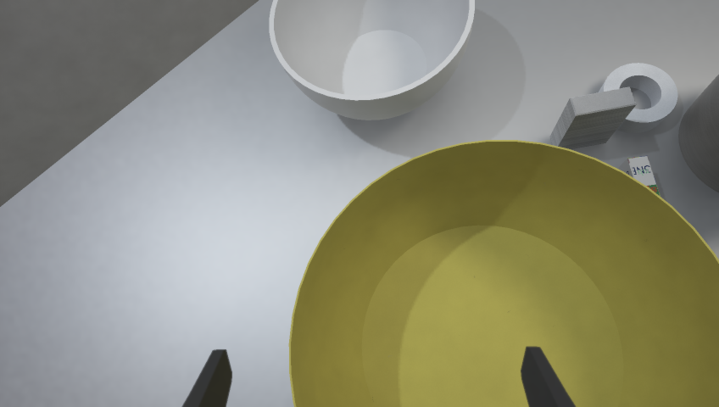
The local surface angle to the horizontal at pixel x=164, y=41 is 90 degrees.
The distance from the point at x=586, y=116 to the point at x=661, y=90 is 9.5 cm.
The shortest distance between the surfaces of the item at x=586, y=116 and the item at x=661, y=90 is 0.7 cm.
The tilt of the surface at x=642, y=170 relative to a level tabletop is 0 degrees.
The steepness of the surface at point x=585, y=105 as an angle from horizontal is 0 degrees.
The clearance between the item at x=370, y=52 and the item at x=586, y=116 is 8.5 cm.
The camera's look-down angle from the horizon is 70 degrees.
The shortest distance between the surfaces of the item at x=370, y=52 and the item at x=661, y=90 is 12.2 cm.
